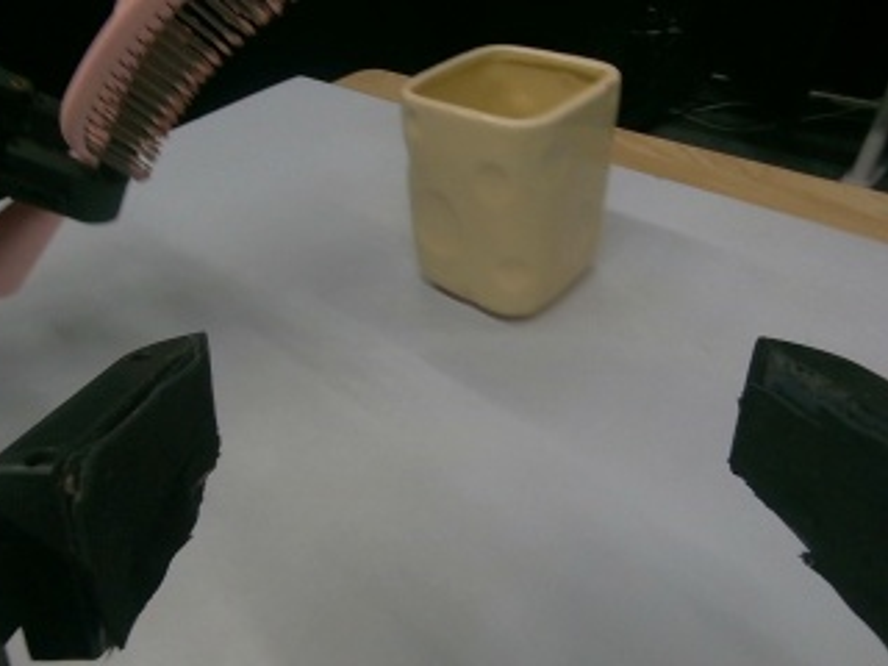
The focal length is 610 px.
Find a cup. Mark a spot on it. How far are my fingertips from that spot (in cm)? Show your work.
Where the fingertips would meet: at (459, 367), depth ≈ 11.2 cm
Cup: at (509, 176), depth ≈ 25.8 cm
Forward = object depth - fingertip depth = 25.8 - 11.2 = 14.6 cm
Right of the fingertips ≈ 3.3 cm
Down from the fingertips ≈ -7.3 cm
Distance = √(forward² + right² + down²) = √(14.6² + 3.3² + (-7.3)²) = 16.7 cm
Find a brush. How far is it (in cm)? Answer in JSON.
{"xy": [159, 70], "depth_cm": 18.5}
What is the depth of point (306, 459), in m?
0.266
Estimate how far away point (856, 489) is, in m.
0.070
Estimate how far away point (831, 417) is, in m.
0.073
